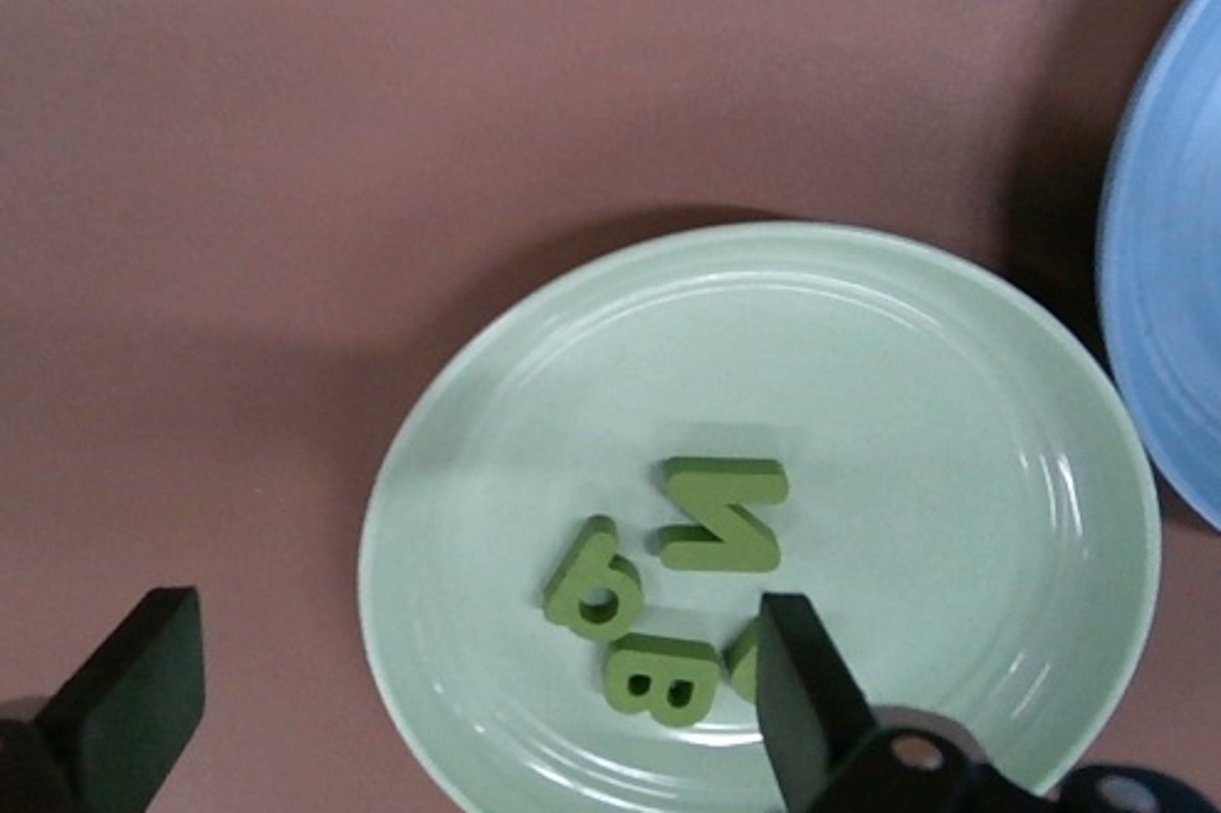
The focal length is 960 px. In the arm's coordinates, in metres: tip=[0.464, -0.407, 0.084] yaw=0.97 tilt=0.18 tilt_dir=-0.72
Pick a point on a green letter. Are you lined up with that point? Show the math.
Green letter: pixel (715, 490)
Going straight down, the gripper lands at: (506, 436)
Error right in the picture ≈ 0.054 m
Error up in the picture ≈ -0.014 m
Picture right, in the arm's axes = (cos(yaw), sin(yaw)) = (cos(0.97), sin(0.97)) = (0.565, 0.825)
Picture up, in the arm's axes = (-sin(yaw), cos(yaw)) = (-0.825, 0.565)
Move = error right * picture right + error up * picture up = 0.054 * (0.565, 0.825) + (-0.014) * (-0.825, 0.565) = (0.042, 0.037) m
New position = tip + move = (0.464, -0.407) + (0.042, 0.037) = (0.506, -0.370) m
Distance to move = sqrt(0.042^2 + 0.037^2) = 0.056 m
Lined up (within 0.02 m)? 0.056 >= 0.02, so no
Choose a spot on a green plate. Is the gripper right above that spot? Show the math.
Green plate: pixel (962, 522)
Going straight down, the gripper lands at: (506, 436)
Error right in the picture ≈ 0.122 m
Error up in the picture ≈ -0.028 m
Picture right, in the arm's axes = (cos(yaw), sin(yaw)) = (cos(0.97), sin(0.97)) = (0.565, 0.825)
Picture up, in the arm's axes = (-sin(yaw), cos(yaw)) = (-0.825, 0.565)
Move = error right * picture right + error up * picture up = 0.122 * (0.565, 0.825) + (-0.028) * (-0.825, 0.565) = (0.092, 0.085) m
New position = tip + move = (0.464, -0.407) + (0.092, 0.085) = (0.556, -0.322) m
Distance to move = sqrt(0.092^2 + 0.085^2) = 0.125 m
Lined up (within 0.02 m)? 0.125 >= 0.02, so no
